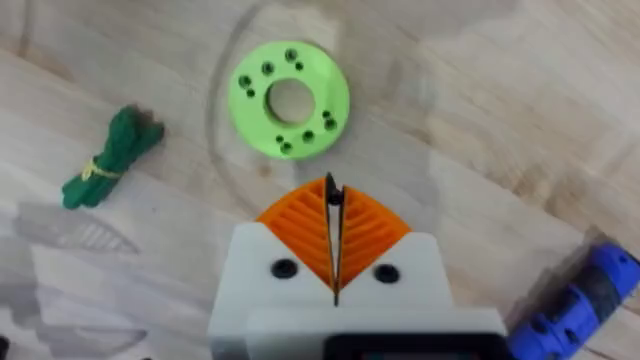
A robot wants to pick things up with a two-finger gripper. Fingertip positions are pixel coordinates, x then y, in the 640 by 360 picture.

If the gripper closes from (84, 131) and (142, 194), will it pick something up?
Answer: Yes

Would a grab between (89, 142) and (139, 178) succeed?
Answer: Yes

